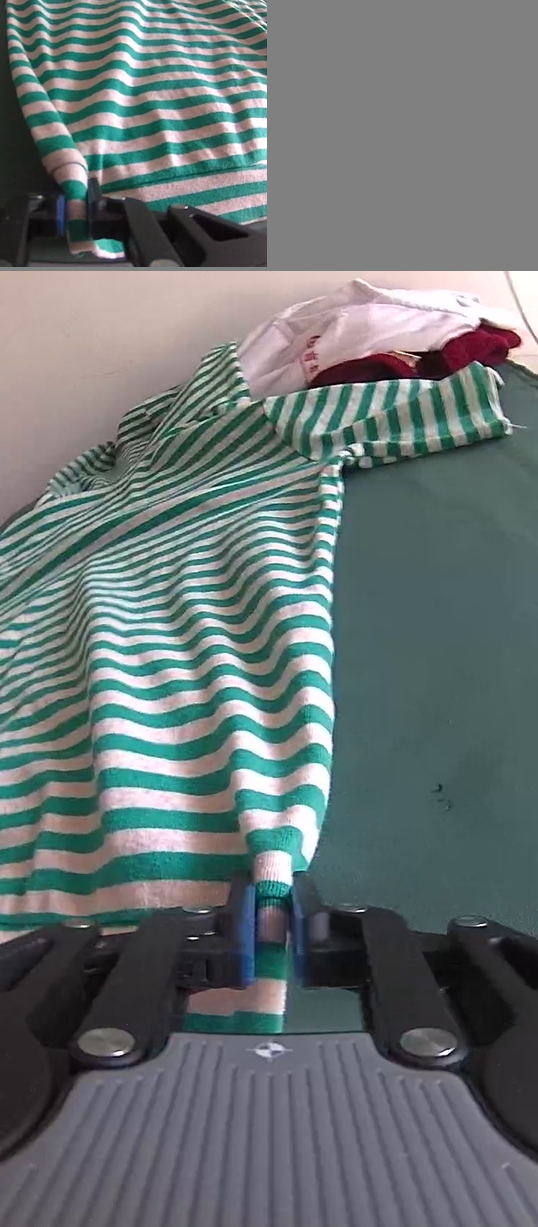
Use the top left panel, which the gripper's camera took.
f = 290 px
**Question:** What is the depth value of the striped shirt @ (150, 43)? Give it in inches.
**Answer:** About 10.3 in

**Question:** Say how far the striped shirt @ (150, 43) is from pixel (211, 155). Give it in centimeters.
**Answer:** About 12.2 cm

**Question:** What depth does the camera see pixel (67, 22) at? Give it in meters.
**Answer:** About 0.241 m

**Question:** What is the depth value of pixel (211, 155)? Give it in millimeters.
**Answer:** About 207 mm

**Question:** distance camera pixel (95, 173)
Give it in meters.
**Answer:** About 0.171 m

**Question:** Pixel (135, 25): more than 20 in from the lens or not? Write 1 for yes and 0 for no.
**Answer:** 0

